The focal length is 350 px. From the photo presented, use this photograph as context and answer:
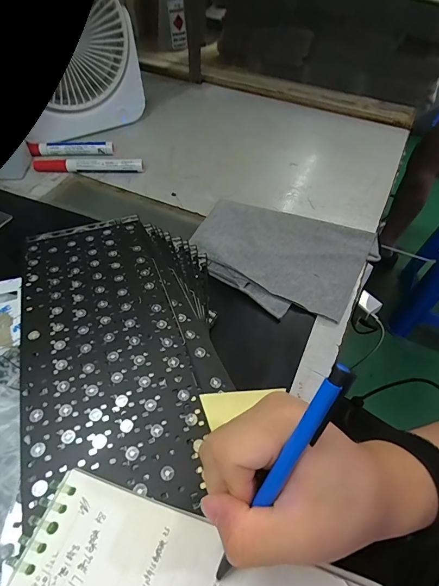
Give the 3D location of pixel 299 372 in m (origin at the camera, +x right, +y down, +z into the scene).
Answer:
(0.065, 0.065, 0.288)

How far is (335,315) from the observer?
0.321m

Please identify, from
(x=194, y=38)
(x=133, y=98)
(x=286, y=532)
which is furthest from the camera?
(x=194, y=38)

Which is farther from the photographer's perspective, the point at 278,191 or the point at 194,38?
the point at 194,38

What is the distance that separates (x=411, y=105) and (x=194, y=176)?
1.493 feet

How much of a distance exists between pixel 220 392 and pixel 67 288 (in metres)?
0.173

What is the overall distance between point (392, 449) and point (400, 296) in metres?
1.585

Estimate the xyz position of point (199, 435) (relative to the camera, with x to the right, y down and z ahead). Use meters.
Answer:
(-0.014, 0.100, 0.247)

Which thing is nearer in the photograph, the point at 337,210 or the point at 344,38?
the point at 337,210

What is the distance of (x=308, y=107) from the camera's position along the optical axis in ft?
2.030

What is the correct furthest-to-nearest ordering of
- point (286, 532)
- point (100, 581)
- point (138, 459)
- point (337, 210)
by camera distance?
point (337, 210), point (138, 459), point (100, 581), point (286, 532)

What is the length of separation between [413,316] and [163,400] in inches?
65.49

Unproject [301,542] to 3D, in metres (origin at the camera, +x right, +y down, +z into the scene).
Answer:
(0.038, 0.115, 0.163)

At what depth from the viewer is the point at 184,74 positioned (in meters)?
0.661

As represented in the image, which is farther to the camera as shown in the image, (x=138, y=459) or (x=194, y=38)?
(x=194, y=38)

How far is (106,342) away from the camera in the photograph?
0.287 metres

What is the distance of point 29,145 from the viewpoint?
48.4 cm

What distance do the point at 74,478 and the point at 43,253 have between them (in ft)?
0.762

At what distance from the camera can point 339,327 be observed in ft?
1.042

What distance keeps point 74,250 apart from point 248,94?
46.8cm

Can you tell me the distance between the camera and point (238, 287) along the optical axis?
1.110 feet

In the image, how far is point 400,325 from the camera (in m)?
1.686

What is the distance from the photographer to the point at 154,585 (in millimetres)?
189
